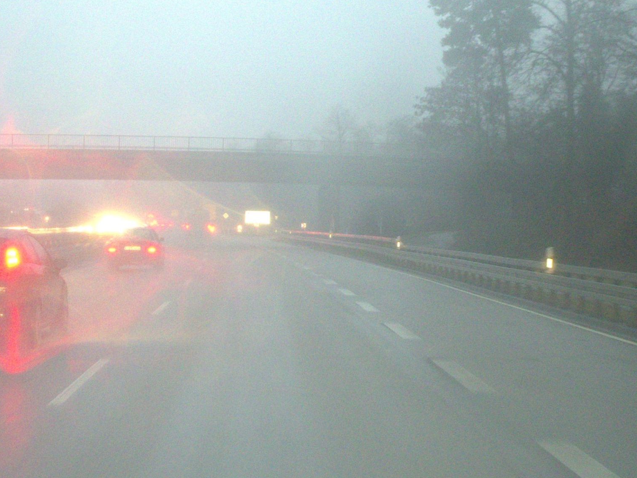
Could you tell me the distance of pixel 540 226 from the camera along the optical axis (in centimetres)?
3032

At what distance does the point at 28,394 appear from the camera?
15.1 meters

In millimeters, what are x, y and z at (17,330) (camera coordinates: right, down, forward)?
(-3203, 973, 15354)

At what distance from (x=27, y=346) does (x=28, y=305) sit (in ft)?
1.45

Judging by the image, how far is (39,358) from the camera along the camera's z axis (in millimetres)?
15406

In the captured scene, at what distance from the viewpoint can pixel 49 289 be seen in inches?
604

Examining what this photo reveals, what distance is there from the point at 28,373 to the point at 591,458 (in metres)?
7.46

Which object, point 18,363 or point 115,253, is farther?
point 115,253

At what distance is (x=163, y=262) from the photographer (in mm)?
43951

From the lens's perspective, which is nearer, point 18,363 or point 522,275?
point 18,363

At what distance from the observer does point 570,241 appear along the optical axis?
30272mm

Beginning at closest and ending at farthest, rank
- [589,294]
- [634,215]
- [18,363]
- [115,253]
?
[18,363], [589,294], [115,253], [634,215]

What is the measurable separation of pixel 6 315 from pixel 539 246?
55.8 ft

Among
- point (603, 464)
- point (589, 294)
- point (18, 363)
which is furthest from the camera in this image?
point (589, 294)

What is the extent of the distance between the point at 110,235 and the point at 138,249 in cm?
94

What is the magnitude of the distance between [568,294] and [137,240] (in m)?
17.4

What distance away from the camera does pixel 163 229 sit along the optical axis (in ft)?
144

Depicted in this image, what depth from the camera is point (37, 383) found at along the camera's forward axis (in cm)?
1526

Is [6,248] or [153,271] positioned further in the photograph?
[153,271]

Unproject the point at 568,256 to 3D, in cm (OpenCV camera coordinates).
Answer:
(522, 35, 3031)

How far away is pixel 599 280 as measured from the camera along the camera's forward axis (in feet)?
98.5

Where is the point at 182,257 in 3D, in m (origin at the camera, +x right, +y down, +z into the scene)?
(-4.16, 0.57, 44.08)

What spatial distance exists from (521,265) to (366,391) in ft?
58.8
